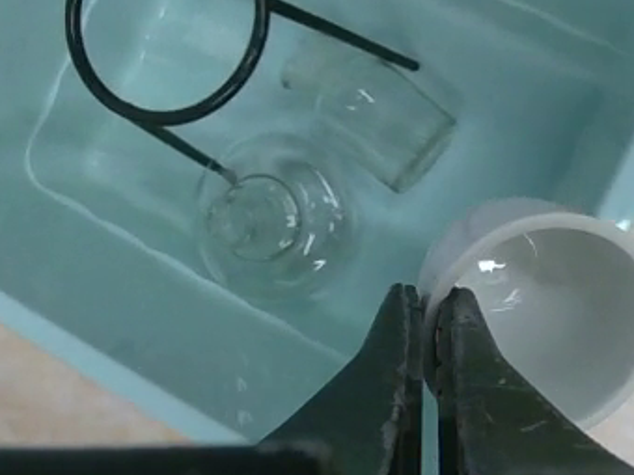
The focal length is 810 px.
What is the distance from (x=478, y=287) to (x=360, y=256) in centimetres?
24.5

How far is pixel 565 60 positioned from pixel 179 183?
8.24 inches

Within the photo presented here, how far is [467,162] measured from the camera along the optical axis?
15.33 inches

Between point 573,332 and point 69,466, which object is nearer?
point 69,466

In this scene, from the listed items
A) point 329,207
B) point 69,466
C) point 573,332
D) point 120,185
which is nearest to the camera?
point 69,466

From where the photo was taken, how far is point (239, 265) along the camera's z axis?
1.388ft

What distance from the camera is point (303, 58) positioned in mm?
414

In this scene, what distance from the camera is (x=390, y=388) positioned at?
0.10 m

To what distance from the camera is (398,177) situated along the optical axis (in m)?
0.40

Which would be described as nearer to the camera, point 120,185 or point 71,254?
point 71,254

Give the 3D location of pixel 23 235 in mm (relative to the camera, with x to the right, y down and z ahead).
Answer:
(-125, -1, 372)

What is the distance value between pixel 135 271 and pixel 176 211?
6.3 centimetres

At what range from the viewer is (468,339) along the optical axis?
11.2 centimetres

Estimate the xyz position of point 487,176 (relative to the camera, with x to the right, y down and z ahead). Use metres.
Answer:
(0.084, -0.030, 0.386)

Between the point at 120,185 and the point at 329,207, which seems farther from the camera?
the point at 120,185

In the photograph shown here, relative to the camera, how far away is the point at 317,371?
13.64 inches

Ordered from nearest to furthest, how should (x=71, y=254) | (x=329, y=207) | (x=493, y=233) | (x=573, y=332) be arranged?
(x=493, y=233), (x=573, y=332), (x=71, y=254), (x=329, y=207)

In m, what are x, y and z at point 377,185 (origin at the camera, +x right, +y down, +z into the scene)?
(0.032, -0.026, 0.405)

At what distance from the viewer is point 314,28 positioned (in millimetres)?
410

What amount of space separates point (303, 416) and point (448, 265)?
5.8 cm

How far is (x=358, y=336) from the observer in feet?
1.31

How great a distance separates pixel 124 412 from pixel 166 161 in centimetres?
14.0

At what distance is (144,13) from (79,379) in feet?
0.67
